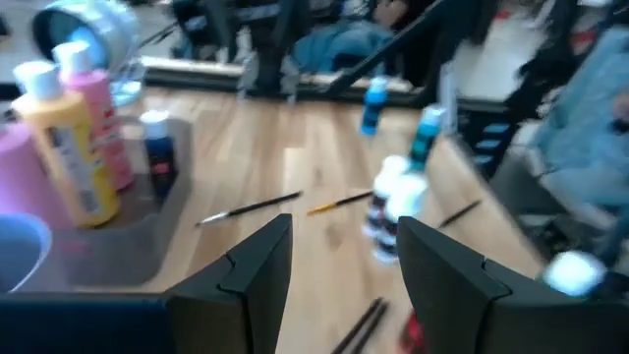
<question>What's the range from the camera to the point at column 543, row 227? Reply in plain English.</question>
<answer>Roughly 0.380 m from the viewpoint.</answer>
<question>am i right that the point at column 117, row 163 is further from camera than the point at column 240, row 264
Yes or no?</question>
<answer>yes</answer>
<question>Is the point at column 486, row 241 less than 0.2 m from the camera? Yes or no?</question>
<answer>no</answer>
<question>Looking at this photo, is the point at column 28, row 114 farther from the camera than the point at column 119, row 39? Yes or no?</question>
<answer>no</answer>
<question>Give me the depth of the point at column 498, row 240. Reply in plain English.</question>
<answer>I'd estimate 0.407 m.</answer>
<question>I'm wondering how far the point at column 117, row 163 is from the point at column 543, row 227. Reply in plain English.</question>
<answer>I'd say 0.518 m.</answer>
